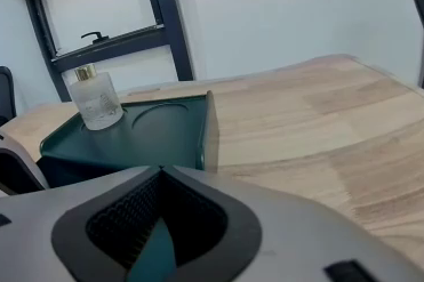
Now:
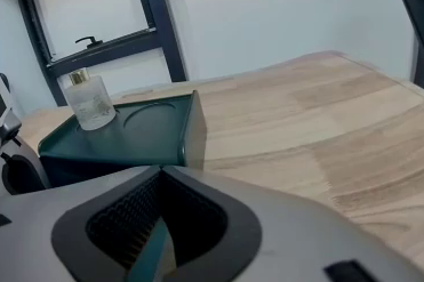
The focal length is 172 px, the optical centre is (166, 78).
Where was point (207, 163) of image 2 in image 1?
[221, 169]
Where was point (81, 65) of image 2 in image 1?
[87, 61]
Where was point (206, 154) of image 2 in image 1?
[220, 159]
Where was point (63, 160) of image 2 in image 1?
[67, 161]
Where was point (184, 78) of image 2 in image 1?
[191, 77]
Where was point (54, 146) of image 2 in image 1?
[57, 146]
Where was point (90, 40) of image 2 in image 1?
[96, 35]
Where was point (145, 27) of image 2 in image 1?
[153, 24]
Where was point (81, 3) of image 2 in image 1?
out of view
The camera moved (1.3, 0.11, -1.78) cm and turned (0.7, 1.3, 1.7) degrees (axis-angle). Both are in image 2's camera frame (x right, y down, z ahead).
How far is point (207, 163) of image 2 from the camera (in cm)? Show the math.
Match in image 1: (221, 169)
Lens distortion: too large to triangulate
Estimated depth: about 21.9 cm
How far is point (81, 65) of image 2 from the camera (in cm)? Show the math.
Match in image 1: (87, 61)
Lens distortion: too large to triangulate
Estimated depth: about 97.6 cm
